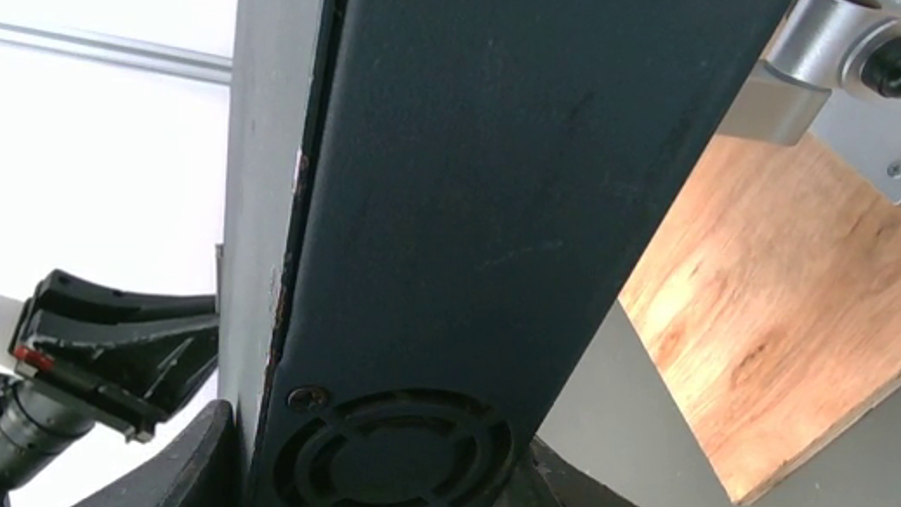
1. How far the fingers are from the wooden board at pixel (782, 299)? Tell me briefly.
31.2 centimetres, roughly.
